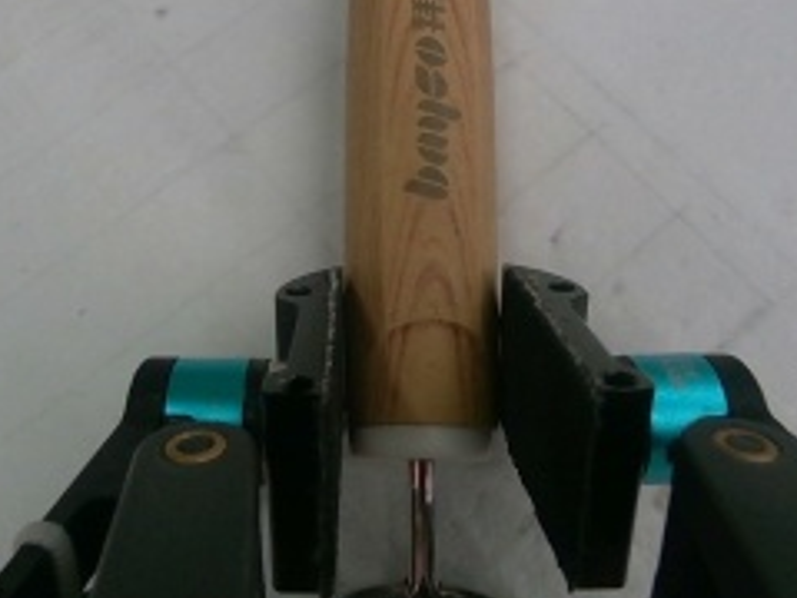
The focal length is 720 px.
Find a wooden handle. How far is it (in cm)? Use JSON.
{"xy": [420, 270], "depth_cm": 8.8}
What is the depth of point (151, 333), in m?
0.116
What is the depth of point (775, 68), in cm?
12.8
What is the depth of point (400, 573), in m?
0.097
